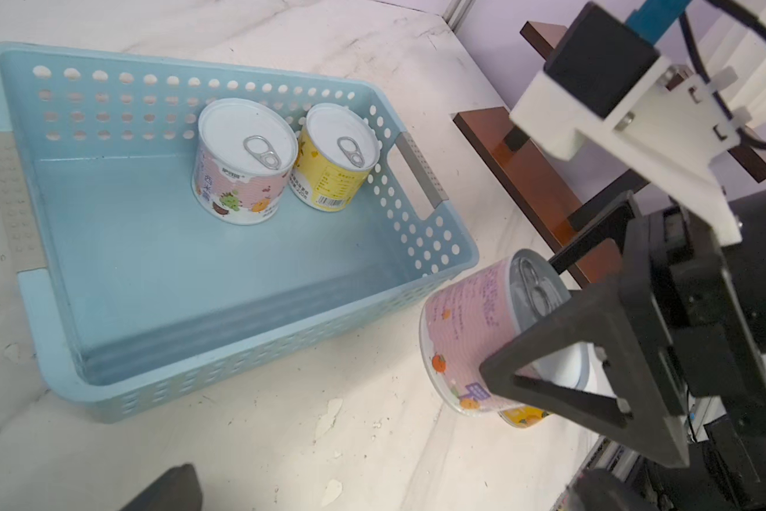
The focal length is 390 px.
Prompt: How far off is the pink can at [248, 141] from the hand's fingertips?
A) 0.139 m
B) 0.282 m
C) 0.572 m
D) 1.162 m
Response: B) 0.282 m

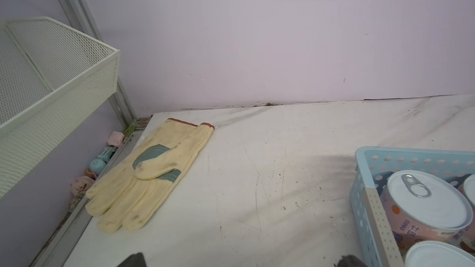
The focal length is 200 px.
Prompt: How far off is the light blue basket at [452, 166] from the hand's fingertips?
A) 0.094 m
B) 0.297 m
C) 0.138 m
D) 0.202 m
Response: B) 0.297 m

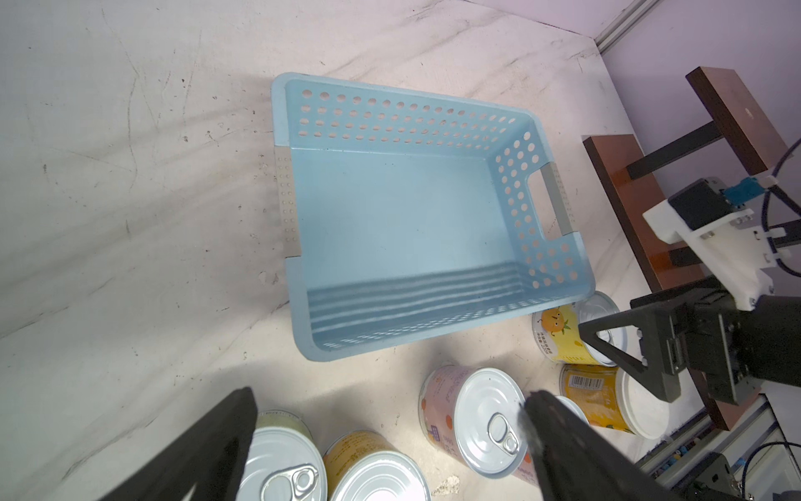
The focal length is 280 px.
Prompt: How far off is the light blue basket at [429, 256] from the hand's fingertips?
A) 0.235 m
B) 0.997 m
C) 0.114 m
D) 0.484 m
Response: A) 0.235 m

